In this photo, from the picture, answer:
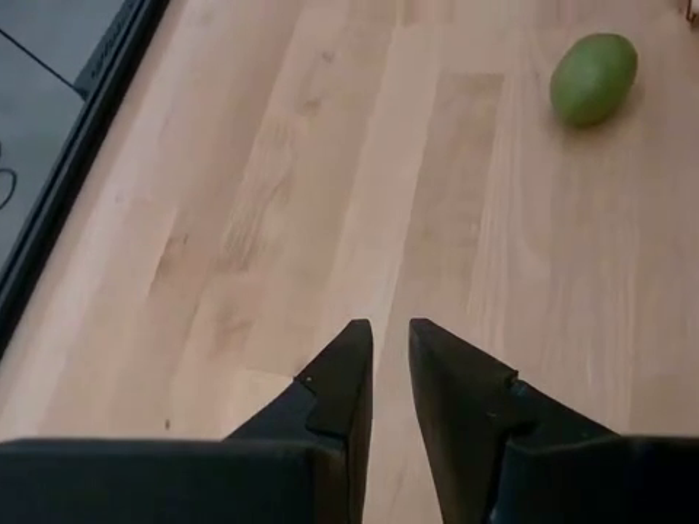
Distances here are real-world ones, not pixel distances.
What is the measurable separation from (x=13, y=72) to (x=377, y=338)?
7.795ft

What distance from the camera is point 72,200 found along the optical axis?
0.414 m

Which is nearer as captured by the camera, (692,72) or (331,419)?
(331,419)

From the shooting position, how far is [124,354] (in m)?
0.344

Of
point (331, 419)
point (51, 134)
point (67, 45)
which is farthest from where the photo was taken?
point (67, 45)

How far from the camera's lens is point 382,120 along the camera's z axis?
0.368 metres

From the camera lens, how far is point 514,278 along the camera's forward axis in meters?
0.297

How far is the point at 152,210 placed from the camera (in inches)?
15.37

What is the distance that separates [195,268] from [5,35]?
97.03 inches

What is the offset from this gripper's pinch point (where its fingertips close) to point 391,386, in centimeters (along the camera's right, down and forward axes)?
(1.7, 5.7, 18.1)

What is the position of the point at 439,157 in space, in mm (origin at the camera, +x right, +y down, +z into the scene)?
(65, -75, 343)

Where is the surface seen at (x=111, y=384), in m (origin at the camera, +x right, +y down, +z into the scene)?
(-0.173, 0.089, 0.337)

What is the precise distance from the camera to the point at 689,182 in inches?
11.55

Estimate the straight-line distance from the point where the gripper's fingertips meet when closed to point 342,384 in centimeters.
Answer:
3.7

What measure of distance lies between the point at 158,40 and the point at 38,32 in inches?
82.93

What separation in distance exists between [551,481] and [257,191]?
1.141ft

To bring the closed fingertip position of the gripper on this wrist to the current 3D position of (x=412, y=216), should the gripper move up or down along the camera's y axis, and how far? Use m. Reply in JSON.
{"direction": "up", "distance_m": 0.052}

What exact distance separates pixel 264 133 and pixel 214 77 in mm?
91

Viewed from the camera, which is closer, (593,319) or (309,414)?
(309,414)

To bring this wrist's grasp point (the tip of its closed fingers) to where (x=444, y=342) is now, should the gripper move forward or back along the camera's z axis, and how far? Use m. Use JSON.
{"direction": "back", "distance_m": 0.017}

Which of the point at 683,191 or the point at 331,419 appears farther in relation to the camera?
the point at 683,191

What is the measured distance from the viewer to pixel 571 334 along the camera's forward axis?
0.908 ft

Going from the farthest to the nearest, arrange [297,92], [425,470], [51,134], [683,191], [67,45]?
[67,45], [51,134], [297,92], [683,191], [425,470]

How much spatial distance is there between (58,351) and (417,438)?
280 mm

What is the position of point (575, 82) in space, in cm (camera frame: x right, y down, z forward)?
(14.3, -11.4, 29.9)

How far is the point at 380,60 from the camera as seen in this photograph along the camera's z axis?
1.288ft

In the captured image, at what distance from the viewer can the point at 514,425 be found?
0.198 ft
